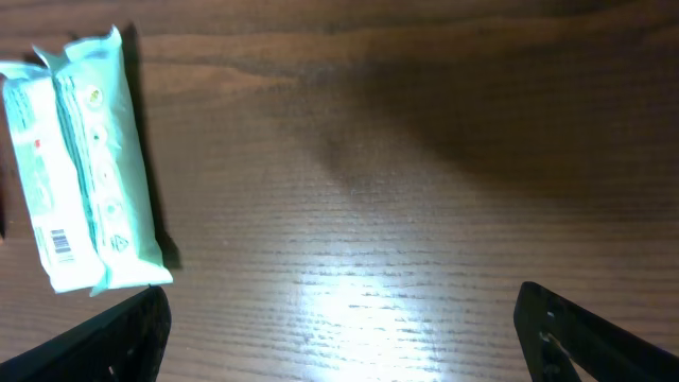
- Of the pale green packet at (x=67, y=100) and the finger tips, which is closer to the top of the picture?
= the pale green packet at (x=67, y=100)
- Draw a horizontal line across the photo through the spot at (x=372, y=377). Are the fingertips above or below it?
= above
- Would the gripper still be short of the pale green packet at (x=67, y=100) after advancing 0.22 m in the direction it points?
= no
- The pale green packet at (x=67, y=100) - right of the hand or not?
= no
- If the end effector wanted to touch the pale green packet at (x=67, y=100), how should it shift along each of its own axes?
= left: 0.136 m, up: 0.041 m and forward: 0.102 m
